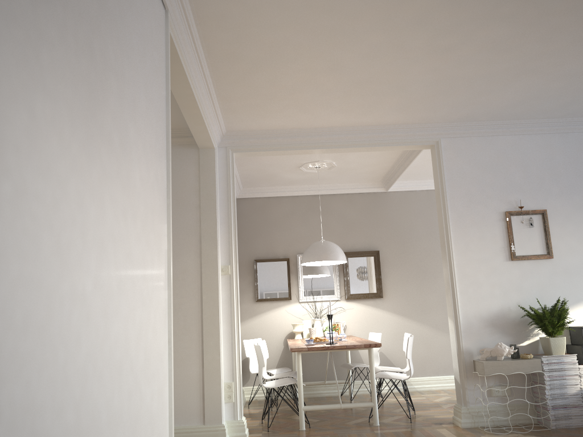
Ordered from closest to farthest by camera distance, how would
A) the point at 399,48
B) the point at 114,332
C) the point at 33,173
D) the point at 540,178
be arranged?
the point at 33,173, the point at 114,332, the point at 399,48, the point at 540,178

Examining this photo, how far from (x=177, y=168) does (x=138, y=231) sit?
2.81 meters

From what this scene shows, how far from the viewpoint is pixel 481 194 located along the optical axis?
482cm

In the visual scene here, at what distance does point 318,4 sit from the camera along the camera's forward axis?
2.89 m

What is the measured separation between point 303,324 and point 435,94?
350 centimetres

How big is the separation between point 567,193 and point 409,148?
156 cm

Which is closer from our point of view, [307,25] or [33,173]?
[33,173]

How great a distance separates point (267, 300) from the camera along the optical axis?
667 cm

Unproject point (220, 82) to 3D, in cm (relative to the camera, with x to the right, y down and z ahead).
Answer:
(-53, -108, 378)

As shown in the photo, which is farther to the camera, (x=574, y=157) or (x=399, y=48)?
(x=574, y=157)

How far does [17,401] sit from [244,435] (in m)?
3.65

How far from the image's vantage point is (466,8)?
2995mm

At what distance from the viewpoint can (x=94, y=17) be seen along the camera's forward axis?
1.56 metres

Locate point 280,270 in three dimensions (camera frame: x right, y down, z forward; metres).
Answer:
(-0.14, 0.59, 6.77)

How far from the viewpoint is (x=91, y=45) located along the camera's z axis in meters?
1.53

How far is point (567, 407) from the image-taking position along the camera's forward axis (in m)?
4.25

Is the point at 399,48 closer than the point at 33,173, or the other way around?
the point at 33,173

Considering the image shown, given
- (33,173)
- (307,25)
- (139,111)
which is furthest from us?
(307,25)

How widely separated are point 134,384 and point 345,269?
5138 millimetres

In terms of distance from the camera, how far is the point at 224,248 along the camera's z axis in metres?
4.67

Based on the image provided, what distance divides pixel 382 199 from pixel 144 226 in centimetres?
529

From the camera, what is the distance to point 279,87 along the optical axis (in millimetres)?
3913

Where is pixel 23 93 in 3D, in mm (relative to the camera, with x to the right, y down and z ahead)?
(-579, -288, 1091)
